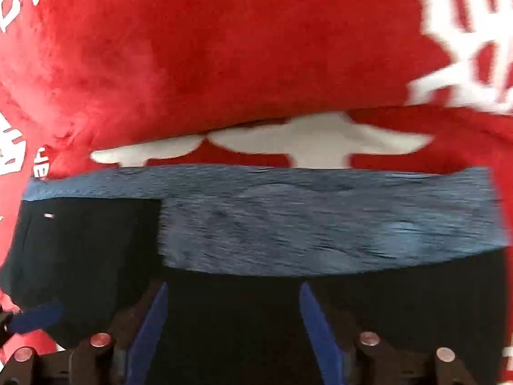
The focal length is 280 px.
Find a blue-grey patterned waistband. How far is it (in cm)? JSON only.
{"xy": [226, 218], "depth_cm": 18.5}
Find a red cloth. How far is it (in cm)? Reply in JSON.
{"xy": [196, 18], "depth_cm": 14.1}
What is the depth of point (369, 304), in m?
0.141
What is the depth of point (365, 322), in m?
0.139
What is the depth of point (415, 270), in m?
0.136
